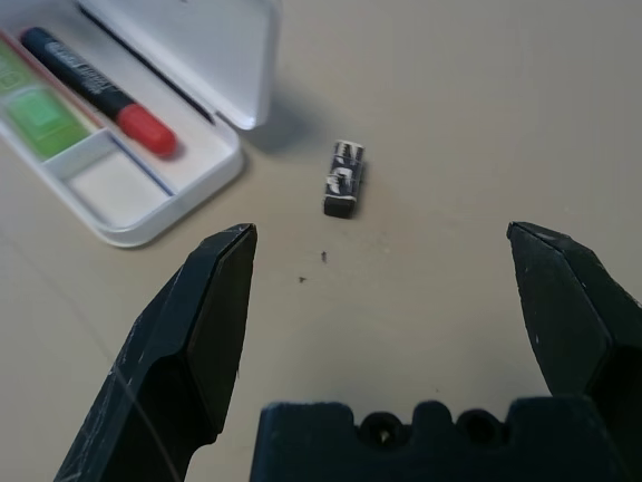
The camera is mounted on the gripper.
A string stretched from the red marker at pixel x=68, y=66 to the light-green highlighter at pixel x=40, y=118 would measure 4 cm.
